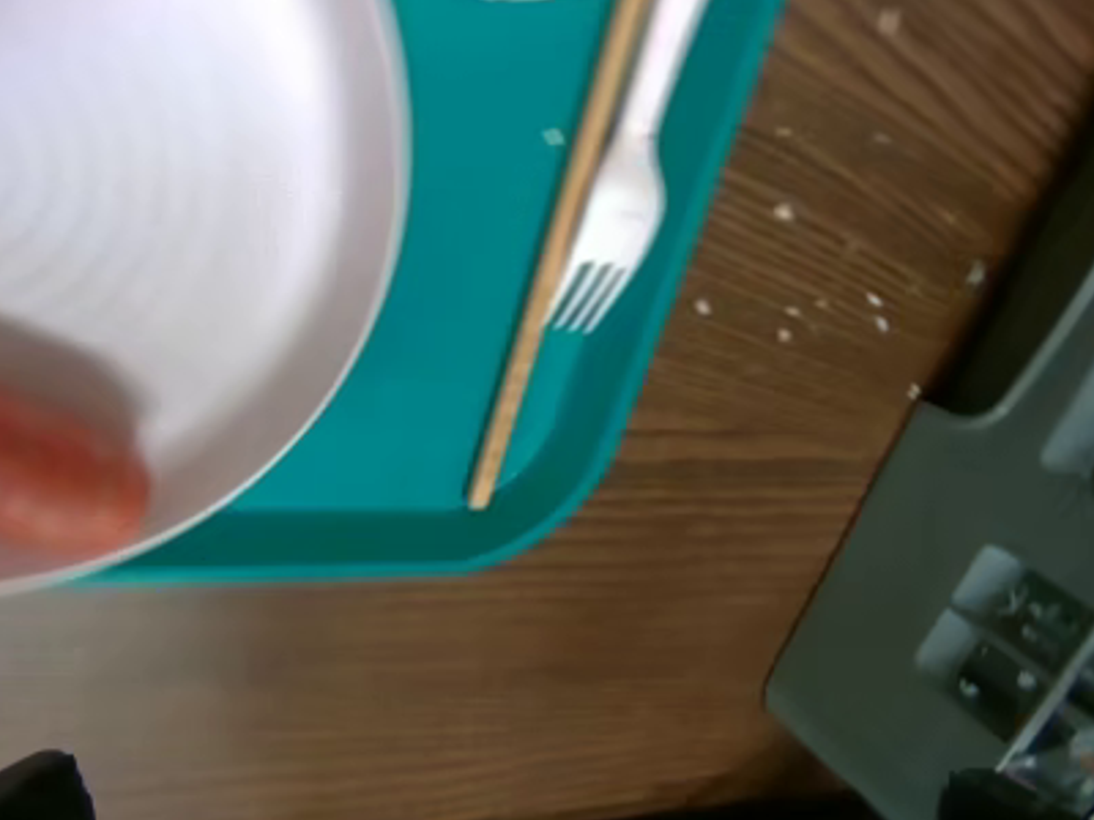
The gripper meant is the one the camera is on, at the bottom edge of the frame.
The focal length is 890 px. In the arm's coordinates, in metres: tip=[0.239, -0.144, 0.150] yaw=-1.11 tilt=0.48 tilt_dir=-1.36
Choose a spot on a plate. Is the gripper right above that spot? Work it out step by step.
Plate: at (64, 184)
Spot straight below the gripper: (218, 313)
Error right in the picture: about -0.025 m
Error up in the picture: about 0.033 m
Picture right, in the arm's axes = (cos(yaw), sin(yaw)) = (cos(-1.11), sin(-1.11)) = (0.445, -0.896)
Picture up, in the arm's axes = (-sin(yaw), cos(yaw)) = (0.896, 0.445)
Move = error right * picture right + error up * picture up = -0.025 * (0.445, -0.896) + 0.033 * (0.896, 0.445) = (0.018, 0.037) m
Target = tip + move = (0.239, -0.144) + (0.018, 0.037) = (0.257, -0.107) m
Distance to move = sqrt(0.018^2 + 0.037^2) = 0.041 m
Lined up (within 0.02 m)? 0.041 >= 0.02, so no
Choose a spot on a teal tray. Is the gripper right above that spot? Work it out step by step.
Teal tray: at (356, 512)
Spot straight below the gripper: (218, 313)
Error right in the picture: about 0.030 m
Error up in the picture: about -0.068 m
Picture right, in the arm's axes = (cos(yaw), sin(yaw)) = (cos(-1.11), sin(-1.11)) = (0.445, -0.896)
Picture up, in the arm's axes = (-sin(yaw), cos(yaw)) = (0.896, 0.445)
Move = error right * picture right + error up * picture up = 0.030 * (0.445, -0.896) + (-0.068) * (0.896, 0.445) = (-0.048, -0.057) m
Target = tip + move = (0.239, -0.144) + (-0.048, -0.057) = (0.191, -0.201) m
Distance to move = sqrt((-0.048)^2 + (-0.057)^2) = 0.075 m
Lined up (within 0.02 m)? 0.075 >= 0.02, so no
